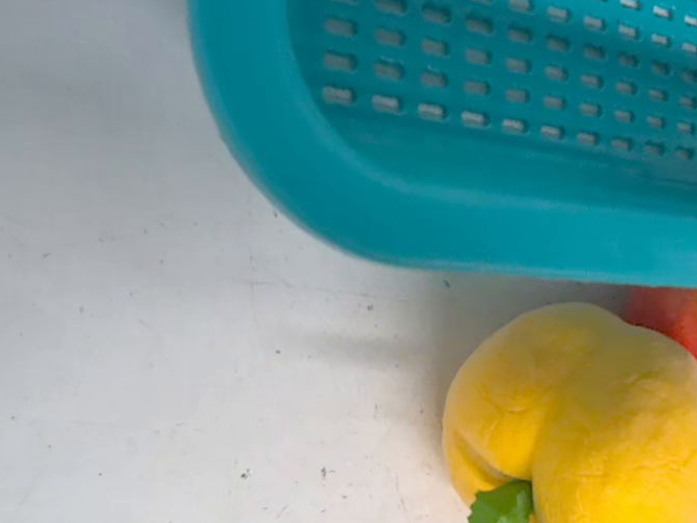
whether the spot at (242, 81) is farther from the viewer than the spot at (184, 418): no
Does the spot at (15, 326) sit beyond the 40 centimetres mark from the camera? no
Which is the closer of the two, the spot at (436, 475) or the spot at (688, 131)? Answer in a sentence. Pretty sure it's the spot at (436, 475).
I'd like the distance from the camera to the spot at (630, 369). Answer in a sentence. The camera is 17.3 centimetres from the spot at (630, 369).
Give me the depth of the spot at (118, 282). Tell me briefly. Close to 19.5 centimetres.
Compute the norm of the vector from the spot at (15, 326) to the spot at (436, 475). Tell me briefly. Roughly 12.9 centimetres.
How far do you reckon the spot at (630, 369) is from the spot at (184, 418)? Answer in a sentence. I'd say 12.2 centimetres.
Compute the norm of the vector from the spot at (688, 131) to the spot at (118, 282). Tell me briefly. Roughly 20.9 centimetres in a straight line.
